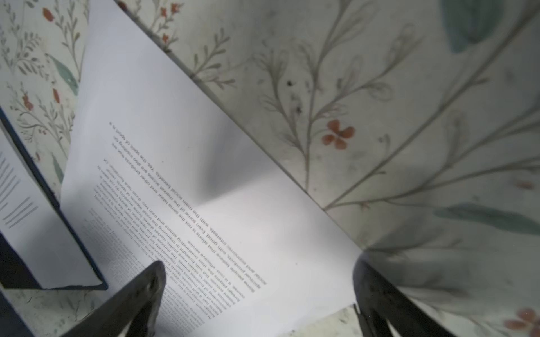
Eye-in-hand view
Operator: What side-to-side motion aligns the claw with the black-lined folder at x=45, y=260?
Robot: left: 296 millimetres
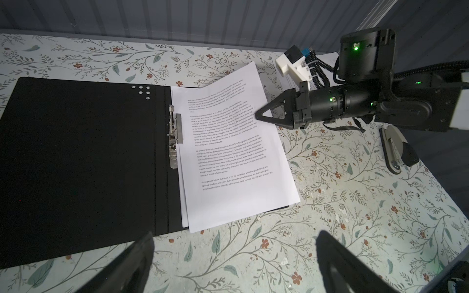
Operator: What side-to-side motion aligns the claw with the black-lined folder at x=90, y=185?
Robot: left: 230 millimetres
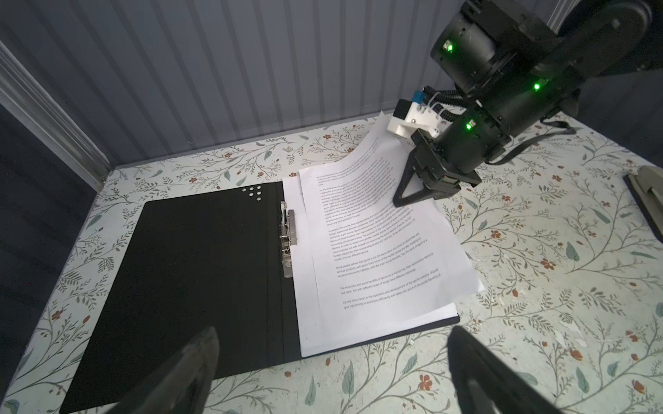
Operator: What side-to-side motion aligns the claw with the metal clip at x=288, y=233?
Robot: left: 68 millimetres
